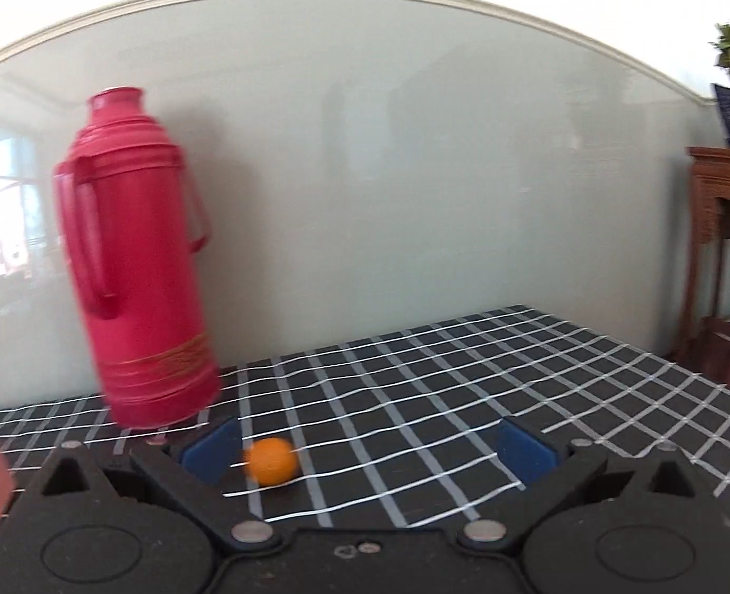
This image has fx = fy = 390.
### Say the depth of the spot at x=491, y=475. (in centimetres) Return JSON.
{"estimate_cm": 25.4}

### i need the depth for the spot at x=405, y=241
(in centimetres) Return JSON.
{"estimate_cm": 56.1}

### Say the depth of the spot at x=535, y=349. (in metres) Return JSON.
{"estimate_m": 0.454}

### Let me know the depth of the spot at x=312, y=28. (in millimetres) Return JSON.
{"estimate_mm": 458}

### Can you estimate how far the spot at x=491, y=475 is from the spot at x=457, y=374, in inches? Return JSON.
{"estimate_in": 6.7}

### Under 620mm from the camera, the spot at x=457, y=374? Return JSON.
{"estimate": true}

